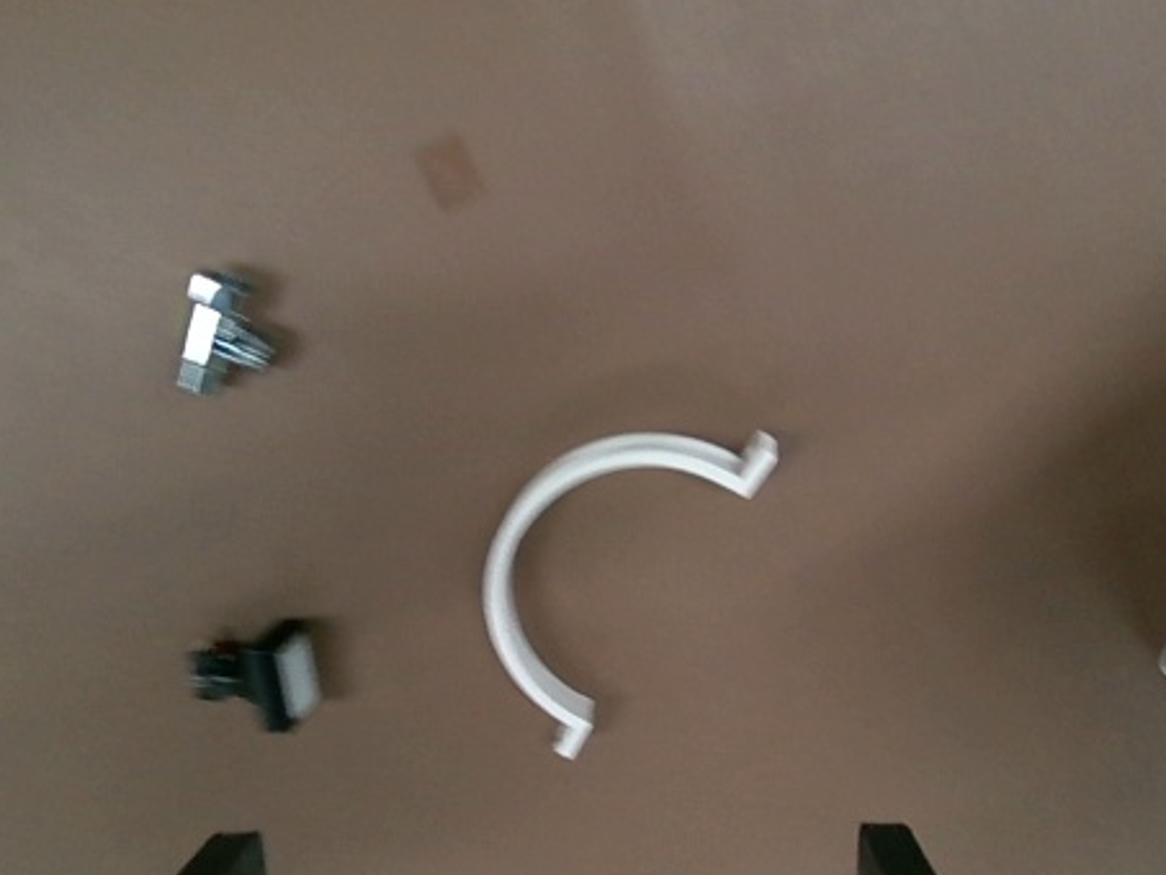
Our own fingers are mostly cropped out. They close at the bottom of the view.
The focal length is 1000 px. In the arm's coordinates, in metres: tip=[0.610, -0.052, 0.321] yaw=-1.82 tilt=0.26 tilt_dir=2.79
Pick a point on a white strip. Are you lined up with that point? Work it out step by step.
White strip: at (642, 451)
Going straight down, the gripper lands at: (625, 364)
Error right in the picture ≈ 0.008 m
Error up in the picture ≈ -0.040 m
Picture right, in the arm's axes = (cos(yaw), sin(yaw)) = (cos(-1.82), sin(-1.82)) = (-0.247, -0.969)
Picture up, in the arm's axes = (-sin(yaw), cos(yaw)) = (0.969, -0.247)
Move = error right · picture right + error up · picture up = 0.008 · (-0.247, -0.969) + (-0.040) · (0.969, -0.247) = (-0.041, 0.002) m
Goal = tip + move = (0.610, -0.052) + (-0.041, 0.002) = (0.569, -0.050) m
Distance to move = √((-0.041)² + 0.002²) = 0.041 m
Lined up (within 0.02 m)? 0.041 ≥ 0.02, so no
